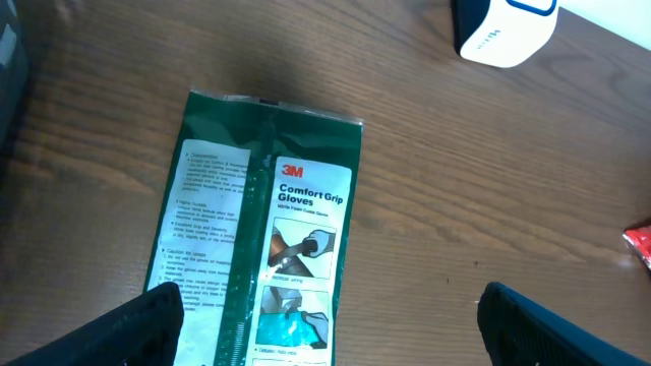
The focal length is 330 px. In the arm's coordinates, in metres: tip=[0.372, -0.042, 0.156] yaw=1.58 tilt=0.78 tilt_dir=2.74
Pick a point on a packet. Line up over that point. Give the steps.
Packet: at (251, 240)
Going straight down, the gripper lands at: (249, 280)
Gap right in the picture ≈ 0.000 m
Gap up in the picture ≈ 0.027 m
Picture right, in the arm's axes = (cos(yaw), sin(yaw)) = (cos(1.58), sin(1.58)) = (-0.009, 1.000)
Picture up, in the arm's axes = (-sin(yaw), cos(yaw)) = (-1.000, -0.009)
Move = gap right * picture right + gap up * picture up = 0.000 * (-0.009, 1.000) + 0.027 * (-1.000, -0.009) = (-0.027, 0.000) m
Goal = tip + move = (0.372, -0.042) + (-0.027, 0.000) = (0.345, -0.042) m
Length of the move = sqrt((-0.027)^2 + 0.000^2) = 0.027 m
Lined up before the move (within 0.02 m)? 0.027 >= 0.02, so no
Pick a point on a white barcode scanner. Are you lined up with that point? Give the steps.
White barcode scanner: at (502, 26)
Going straight down, the gripper lands at: (249, 280)
Gap right in the picture ≈ 0.230 m
Gap up in the picture ≈ 0.244 m
Picture right, in the arm's axes = (cos(yaw), sin(yaw)) = (cos(1.58), sin(1.58)) = (-0.009, 1.000)
Picture up, in the arm's axes = (-sin(yaw), cos(yaw)) = (-1.000, -0.009)
Move = gap right * picture right + gap up * picture up = 0.230 * (-0.009, 1.000) + 0.244 * (-1.000, -0.009) = (-0.246, 0.228) m
Goal = tip + move = (0.372, -0.042) + (-0.246, 0.228) = (0.126, 0.186) m
Length of the move = sqrt((-0.246)^2 + 0.228^2) = 0.335 m
Lined up (within 0.02 m)? 0.335 >= 0.02, so no
